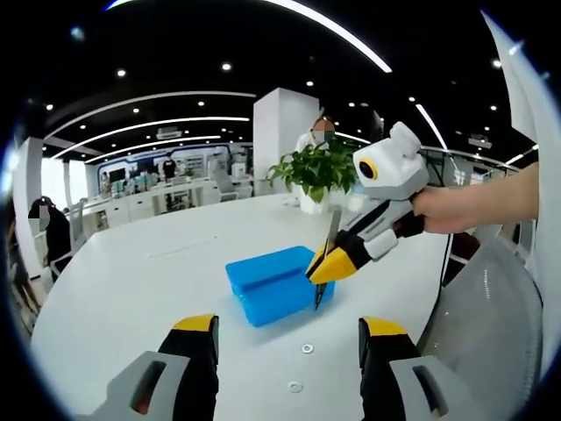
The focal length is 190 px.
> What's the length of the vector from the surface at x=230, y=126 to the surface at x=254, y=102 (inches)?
56.5 inches.
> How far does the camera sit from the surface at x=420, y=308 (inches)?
9.8 inches.
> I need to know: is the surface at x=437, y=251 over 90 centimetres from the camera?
No.
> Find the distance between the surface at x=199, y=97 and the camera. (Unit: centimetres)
285.6 centimetres.
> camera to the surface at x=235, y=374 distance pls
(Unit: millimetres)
164 millimetres.
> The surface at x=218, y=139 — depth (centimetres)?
450.3 centimetres.
